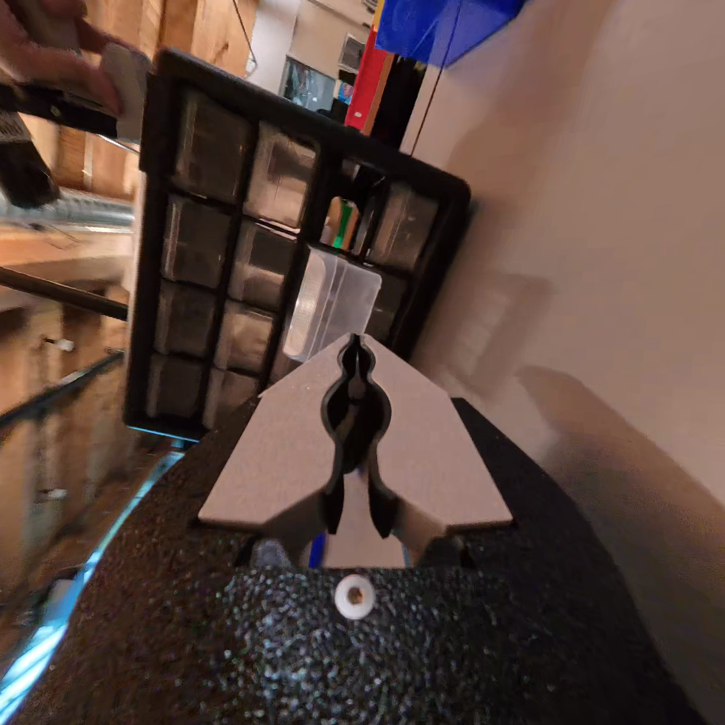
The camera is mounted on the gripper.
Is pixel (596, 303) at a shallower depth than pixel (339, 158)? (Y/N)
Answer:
Y
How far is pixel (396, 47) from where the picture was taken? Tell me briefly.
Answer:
Depth: 0.443 m.
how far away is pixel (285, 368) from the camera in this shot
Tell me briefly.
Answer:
Approximately 0.268 m.
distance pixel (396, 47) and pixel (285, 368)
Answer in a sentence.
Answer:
It's about 0.466 m.
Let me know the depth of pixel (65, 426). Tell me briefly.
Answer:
Approximately 4.447 m.
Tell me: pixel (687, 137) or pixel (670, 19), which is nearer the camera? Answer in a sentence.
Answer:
It's pixel (687, 137).
